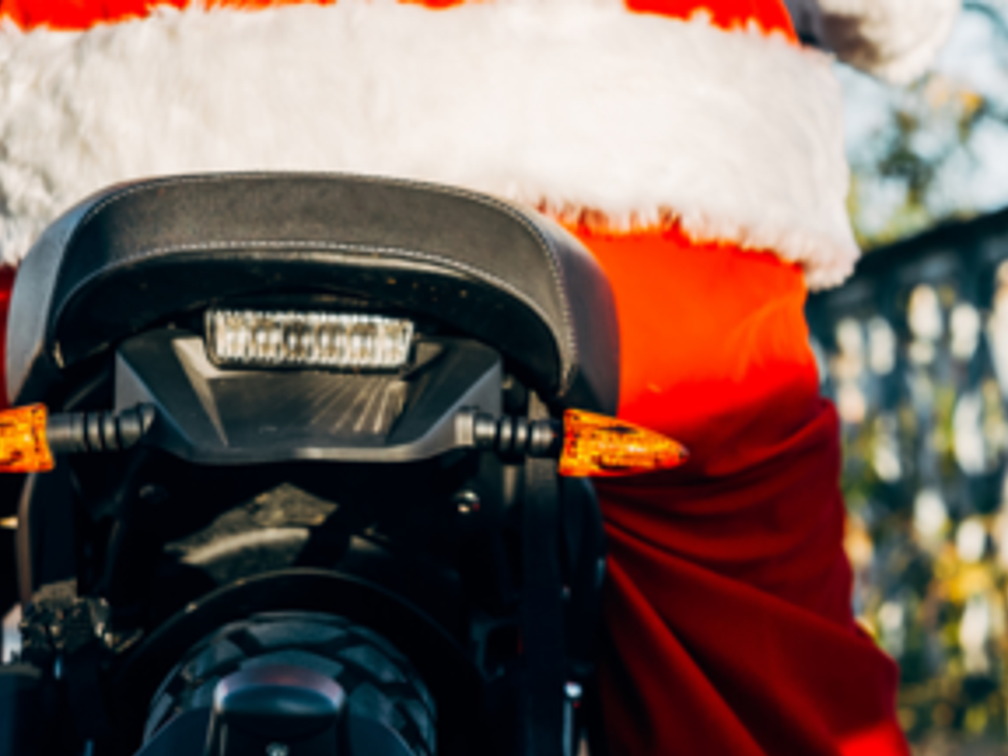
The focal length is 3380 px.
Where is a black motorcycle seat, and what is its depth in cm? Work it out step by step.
Pixel: (316, 257)
Opposite edges: (22, 264), (610, 292)
Size in pixels = √((610 − 22)² + (292 − 264)²) = 589 px
Real size ≈ 27.2 cm
Depth = focal length × real size / size in pixels = 3380 × 27.2 / 589 = 156.1 cm
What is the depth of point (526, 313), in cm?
158.5
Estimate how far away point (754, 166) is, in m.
1.851
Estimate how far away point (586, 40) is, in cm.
178.9
